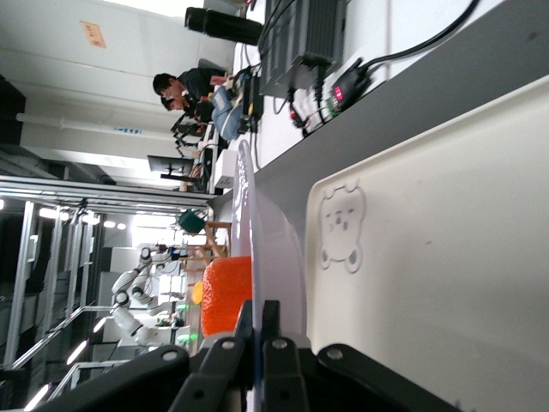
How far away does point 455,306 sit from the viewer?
0.723ft

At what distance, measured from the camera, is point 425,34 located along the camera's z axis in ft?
0.948

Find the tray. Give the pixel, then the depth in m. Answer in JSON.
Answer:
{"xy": [446, 249], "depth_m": 0.233}

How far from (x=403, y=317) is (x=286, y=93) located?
0.449 meters

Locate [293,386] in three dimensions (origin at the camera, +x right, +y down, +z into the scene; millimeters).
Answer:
(4, 48, 88)

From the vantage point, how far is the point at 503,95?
0.188m

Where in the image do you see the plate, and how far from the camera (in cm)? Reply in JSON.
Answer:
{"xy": [257, 257], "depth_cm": 15.6}

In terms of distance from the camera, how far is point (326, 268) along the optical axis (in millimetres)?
407

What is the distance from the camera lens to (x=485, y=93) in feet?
0.713

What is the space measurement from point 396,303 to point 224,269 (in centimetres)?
15.1

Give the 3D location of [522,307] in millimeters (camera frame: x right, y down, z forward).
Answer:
(134, 55, 179)

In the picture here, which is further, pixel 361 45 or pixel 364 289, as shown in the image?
pixel 361 45

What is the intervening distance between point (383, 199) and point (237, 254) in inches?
5.70

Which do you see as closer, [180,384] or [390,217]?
[180,384]

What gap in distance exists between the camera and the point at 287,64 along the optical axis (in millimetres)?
493

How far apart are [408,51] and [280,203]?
0.372 m

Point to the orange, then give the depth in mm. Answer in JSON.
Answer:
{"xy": [227, 296], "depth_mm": 213}

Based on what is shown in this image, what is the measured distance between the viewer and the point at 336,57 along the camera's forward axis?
1.435ft

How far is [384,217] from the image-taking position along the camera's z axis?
304 mm

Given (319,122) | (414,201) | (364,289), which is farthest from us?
(319,122)
